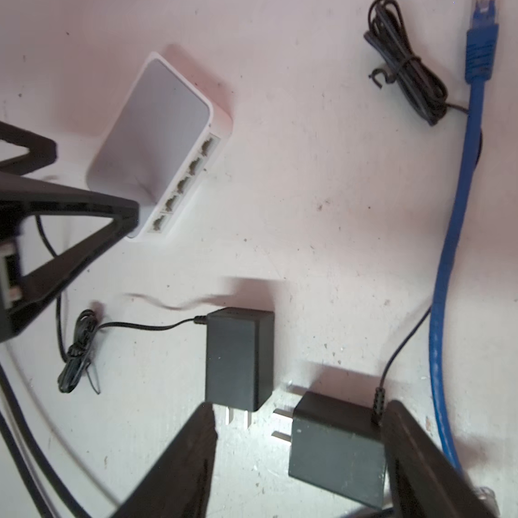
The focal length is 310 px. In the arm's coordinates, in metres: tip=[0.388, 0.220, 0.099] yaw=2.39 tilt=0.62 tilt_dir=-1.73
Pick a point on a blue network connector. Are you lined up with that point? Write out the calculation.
Blue network connector: pixel (483, 31)
Spot straight below the gripper: (347, 343)
Offset right in the picture ~ 0.068 m
Offset up in the picture ~ 0.147 m
Picture right, in the arm's axes = (cos(yaw), sin(yaw)) = (cos(2.39), sin(2.39)) = (-0.731, 0.683)
Picture up, in the arm's axes = (-sin(yaw), cos(yaw)) = (-0.683, -0.731)
Move = offset right * picture right + offset up * picture up = 0.068 * (-0.731, 0.683) + 0.147 * (-0.683, -0.731) = (-0.150, -0.061) m
Goal = tip + move = (0.388, 0.220) + (-0.150, -0.061) = (0.238, 0.159) m
Distance to move = sqrt((-0.150)**2 + (-0.061)**2) = 0.162 m
Lined up (within 0.02 m)? 0.162 >= 0.02, so no
